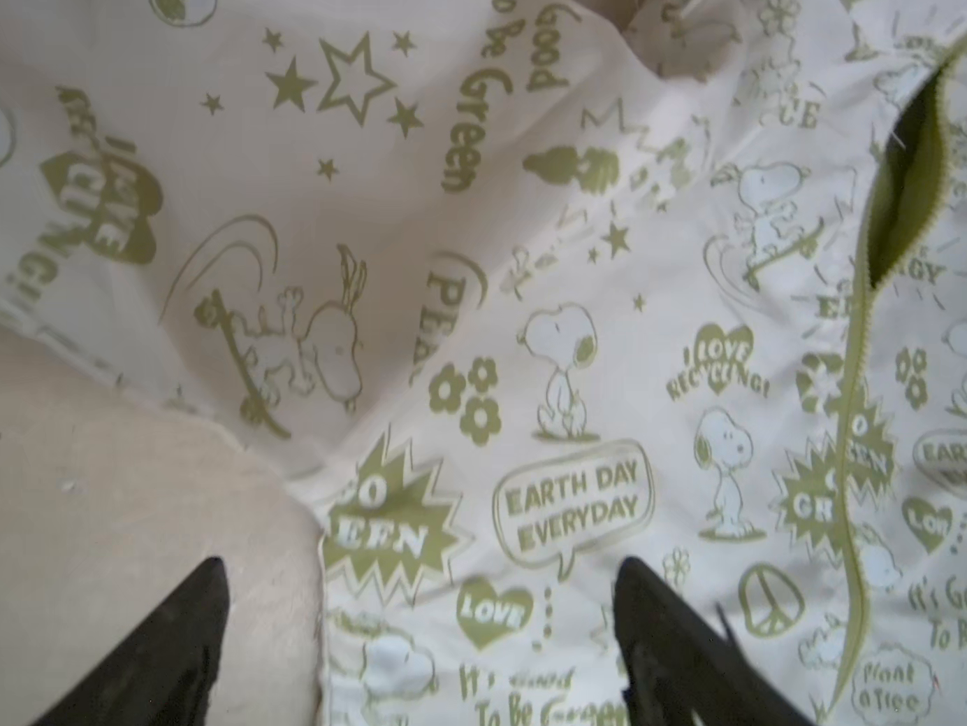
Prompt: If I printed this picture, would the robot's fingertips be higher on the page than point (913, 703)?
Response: yes

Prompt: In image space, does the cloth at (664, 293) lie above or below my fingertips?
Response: above

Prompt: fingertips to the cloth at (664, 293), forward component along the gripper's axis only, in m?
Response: 0.125 m

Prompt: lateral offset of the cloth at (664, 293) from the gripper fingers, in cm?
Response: 10.6 cm right

